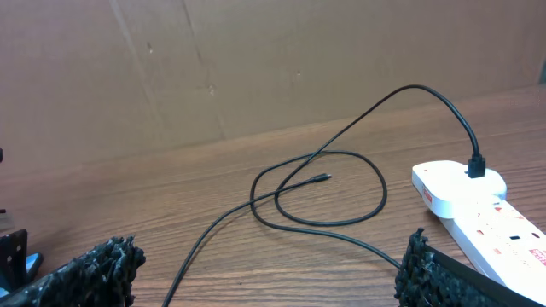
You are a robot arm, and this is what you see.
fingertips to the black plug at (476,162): 10.5 in
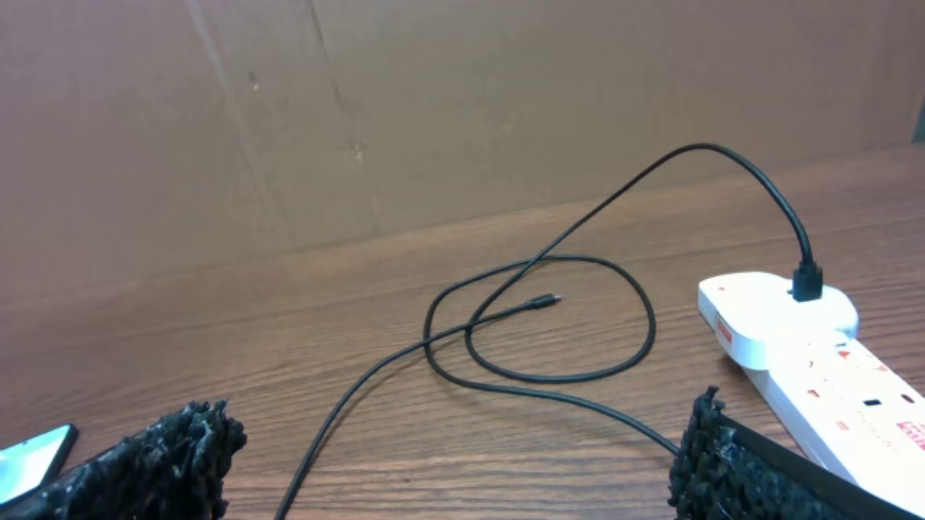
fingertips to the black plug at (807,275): 10.5 in
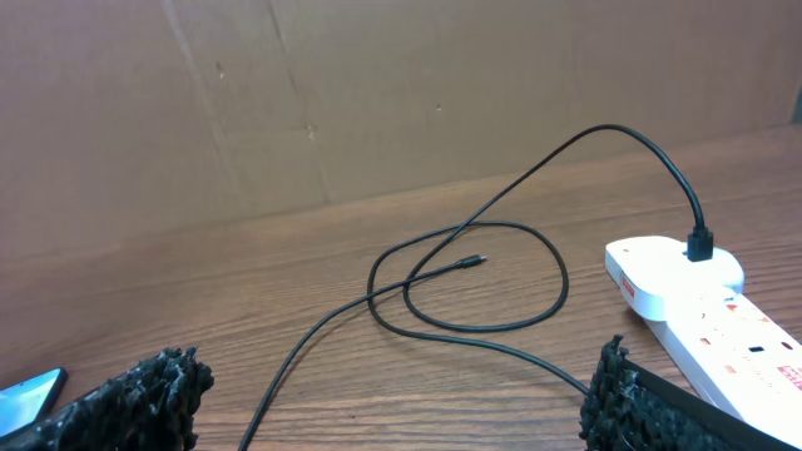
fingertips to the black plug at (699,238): 10.5 in
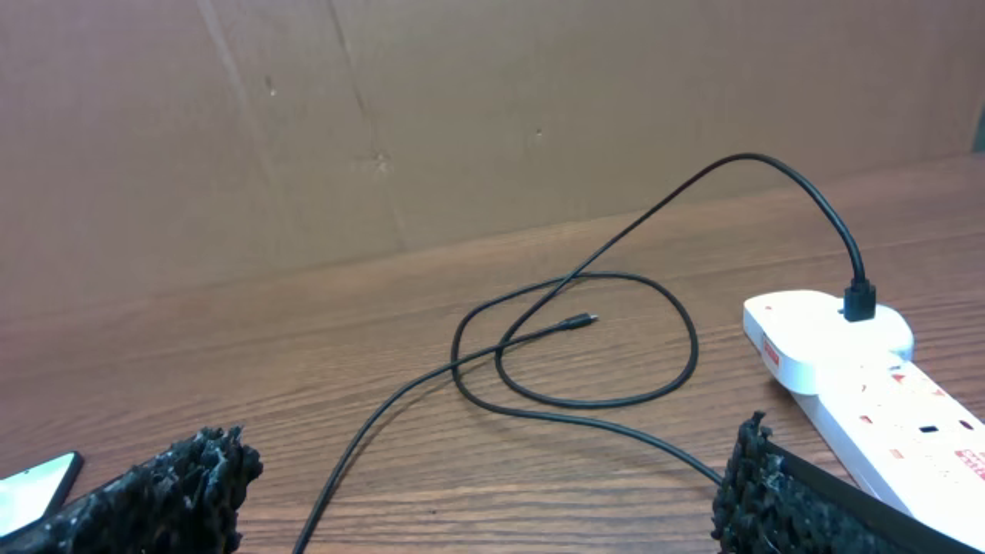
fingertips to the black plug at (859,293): 10.5 in
